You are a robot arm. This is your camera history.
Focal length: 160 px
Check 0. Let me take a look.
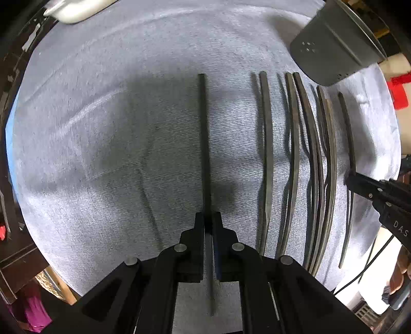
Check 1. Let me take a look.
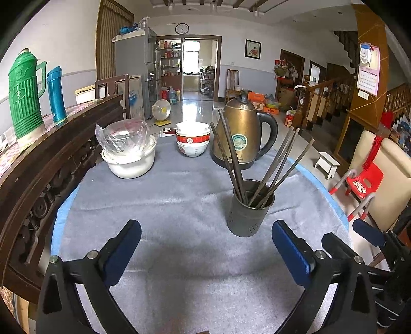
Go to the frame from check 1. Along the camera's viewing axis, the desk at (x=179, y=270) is 253 mm out.
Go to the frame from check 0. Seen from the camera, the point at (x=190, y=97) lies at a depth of 111 mm.
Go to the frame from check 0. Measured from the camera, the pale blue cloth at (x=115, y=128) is 110 mm away.
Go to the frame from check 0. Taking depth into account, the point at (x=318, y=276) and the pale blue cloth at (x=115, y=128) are 271 mm apart.
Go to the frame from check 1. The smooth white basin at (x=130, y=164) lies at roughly 401 mm from the camera.
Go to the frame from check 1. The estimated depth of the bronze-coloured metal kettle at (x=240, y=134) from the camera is 442 mm.
